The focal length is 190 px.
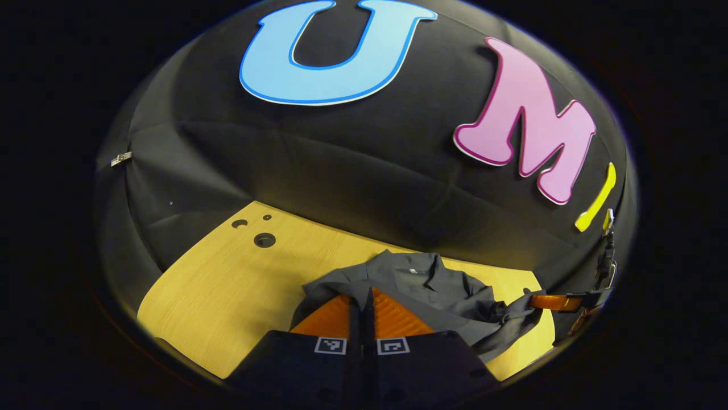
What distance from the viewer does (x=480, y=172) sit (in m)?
0.260

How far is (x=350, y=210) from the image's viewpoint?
0.393m

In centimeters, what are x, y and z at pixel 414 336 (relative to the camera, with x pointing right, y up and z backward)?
(2.4, -6.9, -6.4)

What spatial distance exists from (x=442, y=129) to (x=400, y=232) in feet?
0.885

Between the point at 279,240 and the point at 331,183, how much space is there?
20.4 centimetres

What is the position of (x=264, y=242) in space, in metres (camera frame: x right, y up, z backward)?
(-0.232, -0.091, -0.376)

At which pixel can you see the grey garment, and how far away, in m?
[426, 285], 0.370 m

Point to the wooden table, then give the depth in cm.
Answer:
(227,285), 24.4 cm

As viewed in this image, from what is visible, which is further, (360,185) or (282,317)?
(360,185)

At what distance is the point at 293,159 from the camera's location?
31.7 cm

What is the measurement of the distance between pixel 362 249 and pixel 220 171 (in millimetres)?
457

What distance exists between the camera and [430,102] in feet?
0.673

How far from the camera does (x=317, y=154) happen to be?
0.299 m

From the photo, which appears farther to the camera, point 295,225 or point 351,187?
point 295,225

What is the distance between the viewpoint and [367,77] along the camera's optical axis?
189 millimetres

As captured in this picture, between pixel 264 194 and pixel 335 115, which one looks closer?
pixel 335 115

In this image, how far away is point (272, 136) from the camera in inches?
11.15

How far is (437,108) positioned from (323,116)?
173mm

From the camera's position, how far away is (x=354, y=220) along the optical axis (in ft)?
1.358
